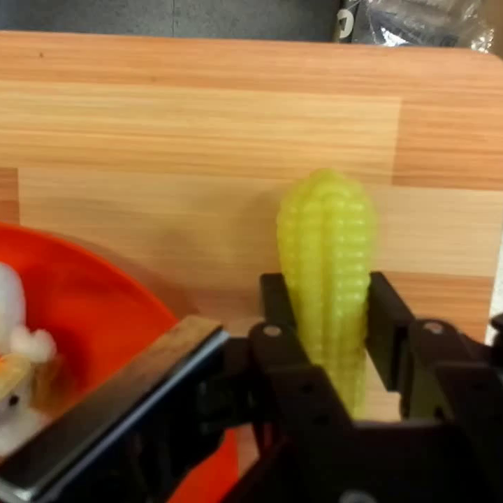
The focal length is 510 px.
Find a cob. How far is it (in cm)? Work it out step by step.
Pixel: (327, 214)
Opposite edges: (287, 288), (367, 293)
Size in pixels = √((367 − 287)² + (293 − 288)²) = 80 px
Real size ≈ 2.4 cm
Depth = focal length × real size / size in pixels = 510 × 2.4 / 80 = 15.3 cm
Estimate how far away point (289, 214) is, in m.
0.16
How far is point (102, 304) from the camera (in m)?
0.19
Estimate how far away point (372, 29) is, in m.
0.69
